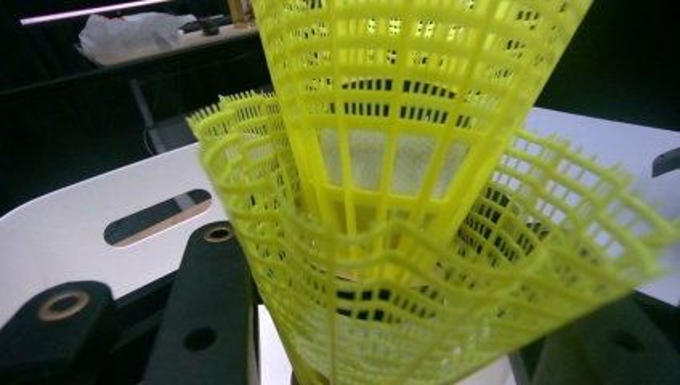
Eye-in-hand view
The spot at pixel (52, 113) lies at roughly 124.1 centimeters from the camera.
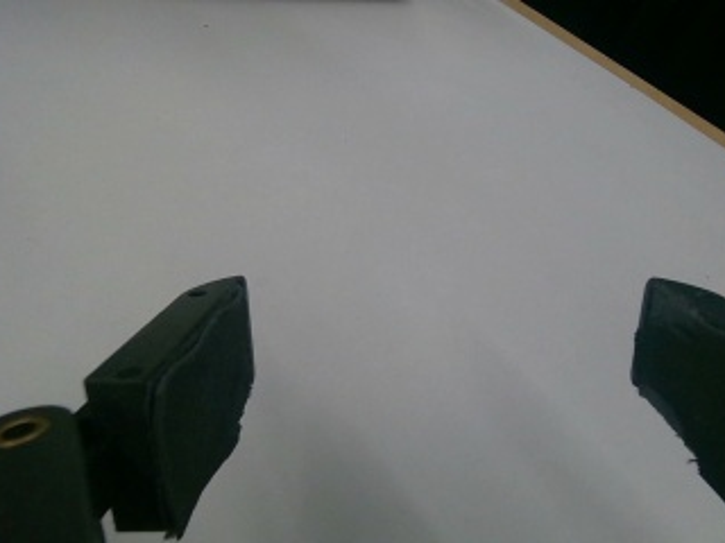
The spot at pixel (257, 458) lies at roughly 13.0 centimeters from the camera.
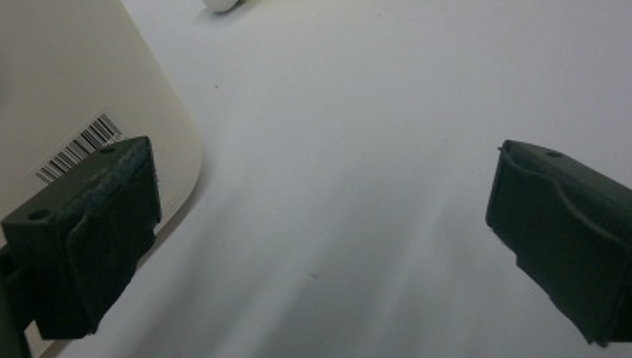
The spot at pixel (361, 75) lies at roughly 18.6 centimeters from the camera.
